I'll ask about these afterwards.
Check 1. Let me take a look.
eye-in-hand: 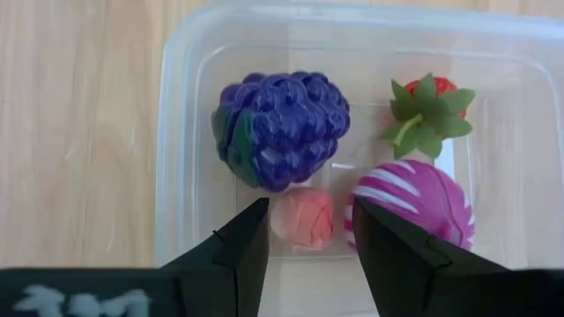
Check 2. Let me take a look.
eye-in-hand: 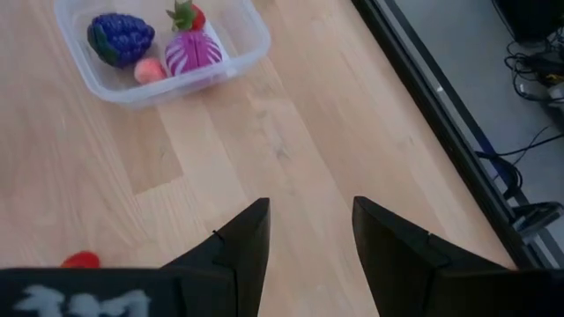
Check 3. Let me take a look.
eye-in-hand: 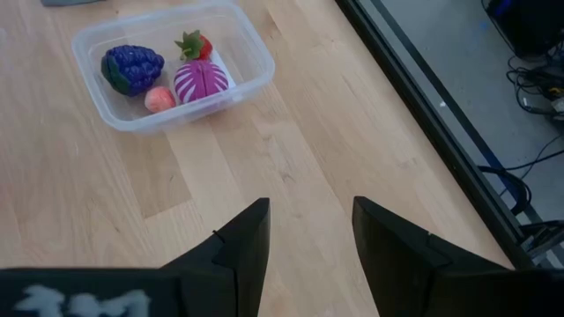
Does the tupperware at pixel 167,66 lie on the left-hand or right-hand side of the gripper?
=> My answer: left.
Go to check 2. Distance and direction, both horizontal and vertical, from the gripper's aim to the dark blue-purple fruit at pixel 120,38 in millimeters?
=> The offset is 161 mm to the left and 69 mm up.
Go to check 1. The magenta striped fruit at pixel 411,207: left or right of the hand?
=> My answer: right.
